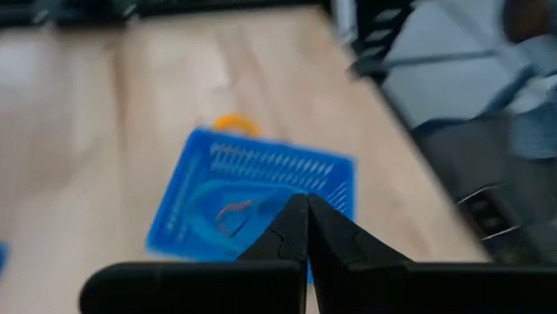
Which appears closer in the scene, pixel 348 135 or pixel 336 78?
pixel 348 135

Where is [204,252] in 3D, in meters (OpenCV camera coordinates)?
(-0.069, 0.084, 0.254)

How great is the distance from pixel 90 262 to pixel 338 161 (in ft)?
0.77

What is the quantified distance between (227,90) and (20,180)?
23.6 cm

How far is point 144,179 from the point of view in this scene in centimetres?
28.8

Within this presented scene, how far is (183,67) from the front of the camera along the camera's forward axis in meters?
0.38

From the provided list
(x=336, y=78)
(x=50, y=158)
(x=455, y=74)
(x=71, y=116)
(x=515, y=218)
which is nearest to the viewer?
(x=515, y=218)

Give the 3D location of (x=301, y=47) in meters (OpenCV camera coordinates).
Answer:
(0.032, -0.173, 0.434)

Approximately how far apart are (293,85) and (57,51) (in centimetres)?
31.7

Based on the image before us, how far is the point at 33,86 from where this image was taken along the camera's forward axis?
0.33 m

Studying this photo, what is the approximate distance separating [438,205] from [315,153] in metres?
0.16

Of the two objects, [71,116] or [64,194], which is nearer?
[64,194]

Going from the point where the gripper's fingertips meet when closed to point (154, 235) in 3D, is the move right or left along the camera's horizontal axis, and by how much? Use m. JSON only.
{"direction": "left", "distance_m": 0.102}

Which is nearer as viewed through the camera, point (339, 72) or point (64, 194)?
point (64, 194)

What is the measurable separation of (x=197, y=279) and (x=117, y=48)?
444 mm

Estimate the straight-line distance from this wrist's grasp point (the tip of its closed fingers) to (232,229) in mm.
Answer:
173

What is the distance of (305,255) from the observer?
6.4 centimetres

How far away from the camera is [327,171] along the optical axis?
27.5cm

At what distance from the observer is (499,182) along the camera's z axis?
0.27m

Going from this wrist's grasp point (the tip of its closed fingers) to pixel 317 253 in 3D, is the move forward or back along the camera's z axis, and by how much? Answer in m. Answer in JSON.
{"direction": "back", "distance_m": 0.027}

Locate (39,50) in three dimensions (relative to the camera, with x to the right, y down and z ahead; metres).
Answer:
(-0.318, -0.144, 0.367)

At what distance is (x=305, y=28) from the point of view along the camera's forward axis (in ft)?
1.52

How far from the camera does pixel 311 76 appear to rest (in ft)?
1.32

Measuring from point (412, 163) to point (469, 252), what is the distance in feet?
0.36

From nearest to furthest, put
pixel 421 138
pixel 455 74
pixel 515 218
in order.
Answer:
pixel 515 218 → pixel 421 138 → pixel 455 74

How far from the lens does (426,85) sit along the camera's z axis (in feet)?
5.61

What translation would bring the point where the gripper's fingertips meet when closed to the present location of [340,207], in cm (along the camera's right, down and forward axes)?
(4.4, 2.3, 14.4)
